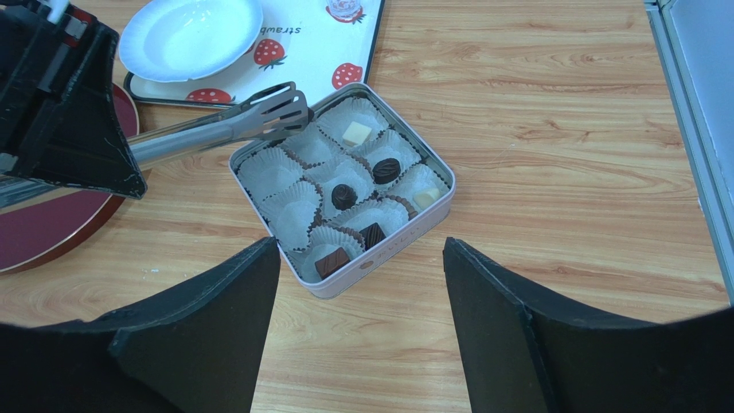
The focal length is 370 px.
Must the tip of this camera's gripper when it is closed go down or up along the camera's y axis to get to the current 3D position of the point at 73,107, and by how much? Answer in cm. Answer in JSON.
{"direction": "up", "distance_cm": 7.4}

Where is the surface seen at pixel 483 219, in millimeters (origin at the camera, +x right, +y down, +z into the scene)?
(131, 16, 401)

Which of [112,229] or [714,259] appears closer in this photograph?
[714,259]

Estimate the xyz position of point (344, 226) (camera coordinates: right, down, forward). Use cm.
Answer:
(-1.8, 2.2, 39.0)

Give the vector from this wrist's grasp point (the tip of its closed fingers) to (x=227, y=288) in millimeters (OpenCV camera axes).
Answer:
(-35, 5, -53)

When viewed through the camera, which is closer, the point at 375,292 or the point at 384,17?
the point at 375,292

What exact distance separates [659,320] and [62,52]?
0.498 m

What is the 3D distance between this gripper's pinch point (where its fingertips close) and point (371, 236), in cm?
23.1

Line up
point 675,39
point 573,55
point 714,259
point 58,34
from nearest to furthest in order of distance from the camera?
point 58,34 < point 714,259 < point 573,55 < point 675,39

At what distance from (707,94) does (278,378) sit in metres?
0.631

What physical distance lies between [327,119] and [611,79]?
0.365 m

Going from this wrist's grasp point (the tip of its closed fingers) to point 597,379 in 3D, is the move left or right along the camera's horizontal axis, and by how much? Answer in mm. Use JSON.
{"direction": "right", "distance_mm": 35}

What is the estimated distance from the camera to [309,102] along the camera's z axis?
19.40 inches

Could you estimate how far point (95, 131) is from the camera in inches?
9.05

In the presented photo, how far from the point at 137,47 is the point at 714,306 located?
2.458 feet

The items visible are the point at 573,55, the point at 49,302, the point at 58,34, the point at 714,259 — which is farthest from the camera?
the point at 573,55

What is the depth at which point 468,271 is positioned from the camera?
110mm

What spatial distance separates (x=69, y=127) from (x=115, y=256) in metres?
0.258

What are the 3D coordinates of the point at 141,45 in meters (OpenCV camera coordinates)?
(-0.321, -0.233, 0.533)

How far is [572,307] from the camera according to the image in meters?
0.078

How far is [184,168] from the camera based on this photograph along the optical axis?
471mm

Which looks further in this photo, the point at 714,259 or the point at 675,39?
the point at 675,39

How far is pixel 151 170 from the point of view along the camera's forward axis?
47.4 cm

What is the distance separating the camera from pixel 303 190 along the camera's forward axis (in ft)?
1.341

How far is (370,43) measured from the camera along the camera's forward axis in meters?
0.530

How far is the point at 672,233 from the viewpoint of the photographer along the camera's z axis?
37.5cm

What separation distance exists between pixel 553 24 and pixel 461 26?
12.7 cm
